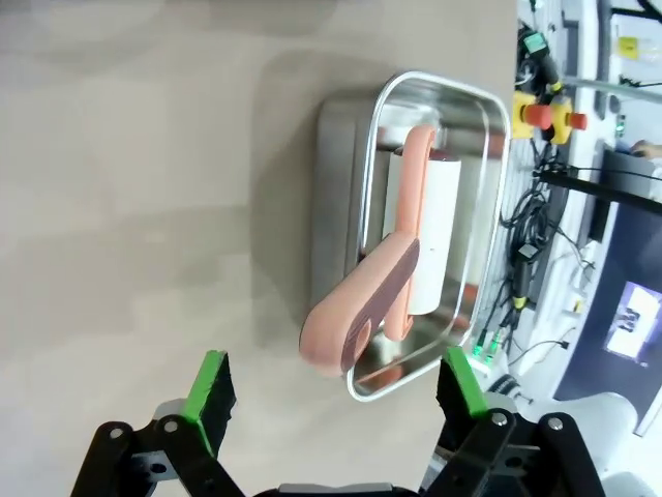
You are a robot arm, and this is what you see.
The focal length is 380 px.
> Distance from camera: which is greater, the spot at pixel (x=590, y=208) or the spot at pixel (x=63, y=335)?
spot at pixel (x=590, y=208)
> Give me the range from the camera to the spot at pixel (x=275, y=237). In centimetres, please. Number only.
20.8
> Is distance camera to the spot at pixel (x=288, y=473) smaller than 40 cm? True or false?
True
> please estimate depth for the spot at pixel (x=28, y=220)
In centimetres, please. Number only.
12.5
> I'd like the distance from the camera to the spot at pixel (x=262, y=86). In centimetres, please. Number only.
17.3
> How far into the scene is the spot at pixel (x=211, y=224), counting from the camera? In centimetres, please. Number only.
18.2
